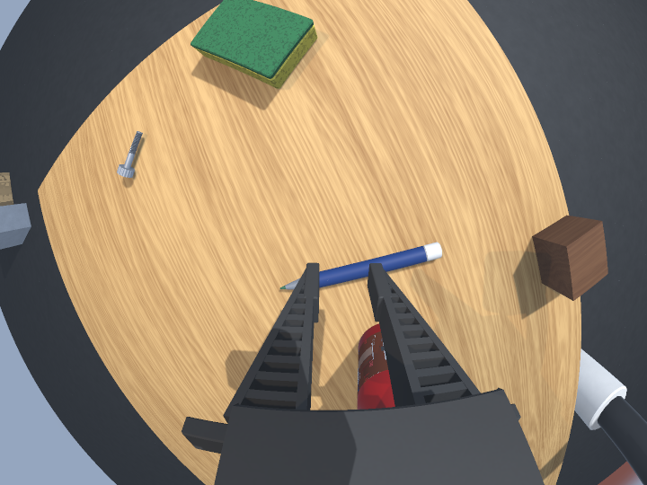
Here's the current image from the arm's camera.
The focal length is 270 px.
Can you tell me whether the block seen at x=571, y=255 or point x=259, y=95 is closer to the camera? -> the block seen at x=571, y=255
How far is point x=616, y=339 to point x=143, y=28? Report lengths in inches. -> 129.0 inches
what depth is point x=143, y=28 at
Report lengths in inches. -> 35.8 inches
Can you tell if the sponge seen at x=256, y=39 is closer to the camera than the bolt seen at x=128, y=167? -> yes
What's the as-the-crow-flies distance from the sponge seen at x=256, y=39 to the marker seen at x=386, y=261? Report lengths in inches. -> 8.2 inches
